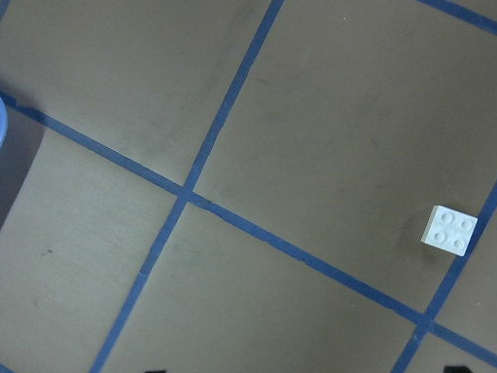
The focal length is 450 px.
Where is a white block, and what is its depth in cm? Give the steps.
Pixel: (449, 228)
Edges: (428, 222), (470, 237)
Span in pixels = sqrt((470 - 428)^2 + (237 - 222)^2) = 45 px
Real span ≈ 3.4 cm
Distance from the camera = focal length * real span / span in pixels = 450 * 3.4 / 45 = 34.0 cm
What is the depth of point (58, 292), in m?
0.431
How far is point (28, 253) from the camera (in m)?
0.434
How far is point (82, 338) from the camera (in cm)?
42.8
